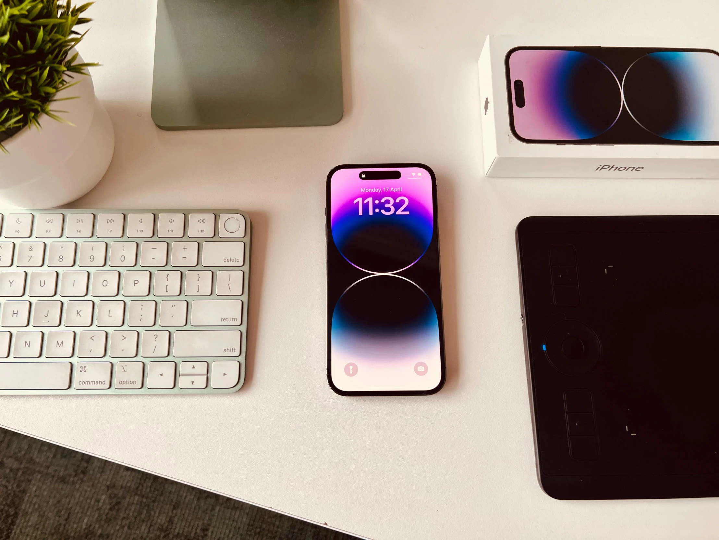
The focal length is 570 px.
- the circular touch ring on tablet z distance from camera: 0.348 meters.
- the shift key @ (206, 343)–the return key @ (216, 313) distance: 0.019 meters.
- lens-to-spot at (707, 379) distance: 0.345 meters.
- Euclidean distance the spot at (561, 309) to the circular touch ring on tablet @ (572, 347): 0.024 meters.
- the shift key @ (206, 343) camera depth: 0.353 meters.
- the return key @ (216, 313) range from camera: 0.357 meters.
